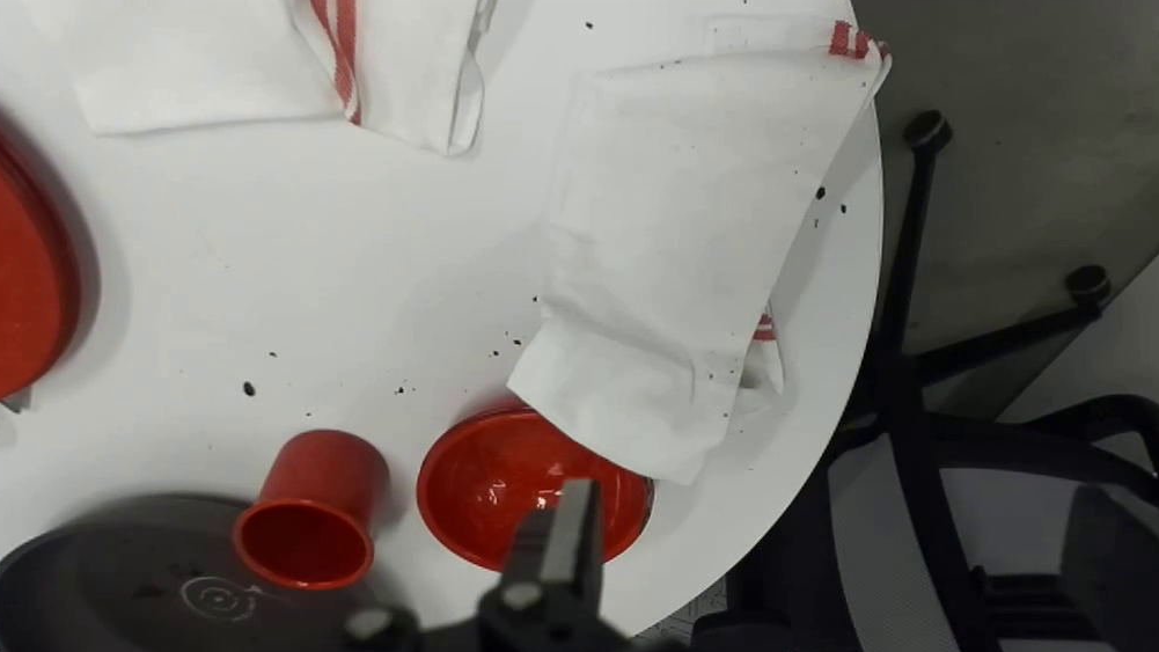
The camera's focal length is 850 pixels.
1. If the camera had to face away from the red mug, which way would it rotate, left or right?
Right
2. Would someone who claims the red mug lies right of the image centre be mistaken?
Yes
